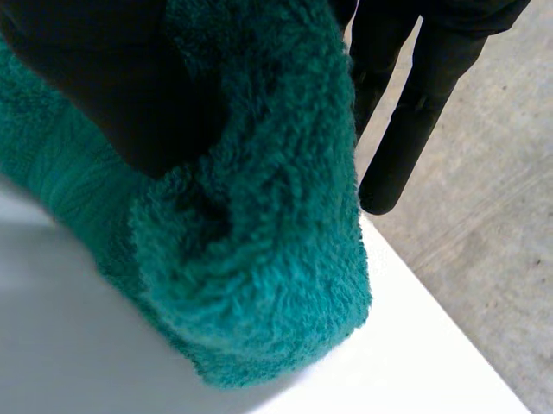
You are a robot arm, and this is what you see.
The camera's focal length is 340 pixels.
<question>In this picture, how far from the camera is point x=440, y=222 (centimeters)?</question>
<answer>58.2</answer>
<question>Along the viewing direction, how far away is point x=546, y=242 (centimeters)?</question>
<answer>49.7</answer>
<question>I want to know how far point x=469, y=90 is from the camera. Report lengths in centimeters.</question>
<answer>59.3</answer>
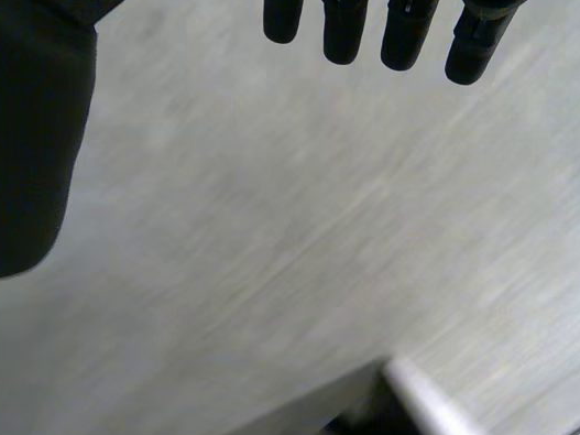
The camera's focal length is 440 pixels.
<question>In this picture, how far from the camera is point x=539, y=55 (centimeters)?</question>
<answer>80.8</answer>
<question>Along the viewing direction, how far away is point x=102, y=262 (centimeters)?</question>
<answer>73.3</answer>
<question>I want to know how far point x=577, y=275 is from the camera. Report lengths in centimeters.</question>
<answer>119.4</answer>
